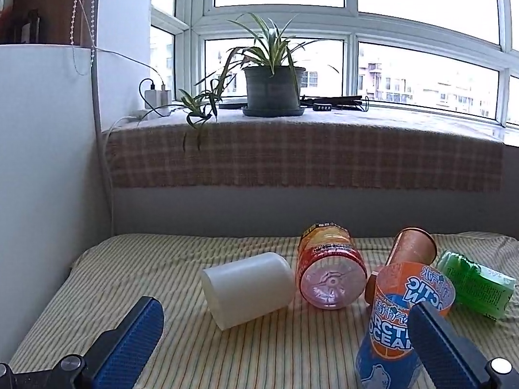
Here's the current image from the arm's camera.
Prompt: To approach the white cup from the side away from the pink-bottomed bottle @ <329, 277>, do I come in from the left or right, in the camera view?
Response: Left.

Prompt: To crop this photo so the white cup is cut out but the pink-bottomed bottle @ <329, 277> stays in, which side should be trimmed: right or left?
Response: Left.

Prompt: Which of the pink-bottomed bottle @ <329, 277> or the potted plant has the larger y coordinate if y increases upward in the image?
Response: The potted plant.

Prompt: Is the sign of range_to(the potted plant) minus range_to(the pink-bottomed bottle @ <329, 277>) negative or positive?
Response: Positive.

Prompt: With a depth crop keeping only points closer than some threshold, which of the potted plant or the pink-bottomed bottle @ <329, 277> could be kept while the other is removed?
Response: The pink-bottomed bottle.

